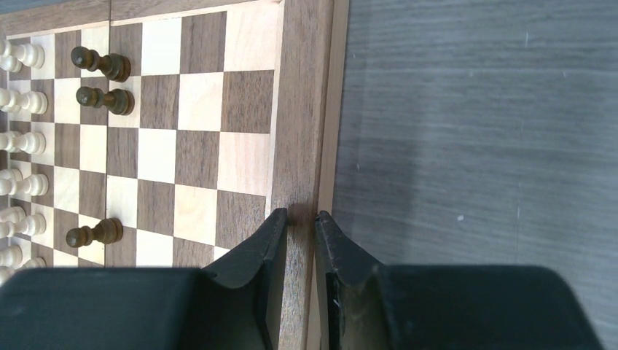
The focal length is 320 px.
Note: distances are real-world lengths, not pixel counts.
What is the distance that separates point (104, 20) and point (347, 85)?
0.503 ft

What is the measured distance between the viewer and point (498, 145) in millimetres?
135

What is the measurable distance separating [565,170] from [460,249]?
0.172ft

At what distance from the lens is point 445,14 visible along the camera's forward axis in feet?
0.464

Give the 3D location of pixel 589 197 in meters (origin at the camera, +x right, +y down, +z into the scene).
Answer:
(0.113, 0.007, 0.124)

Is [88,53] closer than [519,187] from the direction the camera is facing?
No

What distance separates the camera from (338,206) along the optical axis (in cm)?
16.6

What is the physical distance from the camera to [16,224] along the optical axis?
22.6cm

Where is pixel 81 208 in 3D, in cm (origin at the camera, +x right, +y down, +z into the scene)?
(-15.0, 2.0, 20.9)

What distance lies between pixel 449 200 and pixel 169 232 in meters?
0.148

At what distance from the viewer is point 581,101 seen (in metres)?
0.123

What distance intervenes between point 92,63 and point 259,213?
12.9 cm

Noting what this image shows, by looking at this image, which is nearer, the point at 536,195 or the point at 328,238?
the point at 328,238

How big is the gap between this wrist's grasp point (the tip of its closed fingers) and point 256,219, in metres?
0.021

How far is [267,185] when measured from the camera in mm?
150

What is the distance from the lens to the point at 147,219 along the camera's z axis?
7.26 inches

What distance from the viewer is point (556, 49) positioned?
126mm

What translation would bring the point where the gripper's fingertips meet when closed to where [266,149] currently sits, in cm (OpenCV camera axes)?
(-1.5, -3.2, 0.0)

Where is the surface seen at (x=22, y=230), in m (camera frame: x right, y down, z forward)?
(-0.204, 0.037, 0.224)

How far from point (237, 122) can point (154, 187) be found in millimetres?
68

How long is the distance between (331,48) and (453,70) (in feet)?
0.183

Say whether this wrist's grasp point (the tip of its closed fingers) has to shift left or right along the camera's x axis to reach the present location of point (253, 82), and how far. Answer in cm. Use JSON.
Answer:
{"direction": "left", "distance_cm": 2.2}

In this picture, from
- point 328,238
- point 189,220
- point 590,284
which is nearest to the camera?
point 328,238

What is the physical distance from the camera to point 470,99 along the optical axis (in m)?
0.139

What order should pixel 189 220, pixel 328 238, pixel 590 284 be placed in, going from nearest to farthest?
pixel 328 238
pixel 590 284
pixel 189 220

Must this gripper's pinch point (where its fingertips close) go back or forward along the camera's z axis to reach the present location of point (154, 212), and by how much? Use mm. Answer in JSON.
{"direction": "forward", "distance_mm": 33}

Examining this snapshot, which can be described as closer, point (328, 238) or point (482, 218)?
point (328, 238)
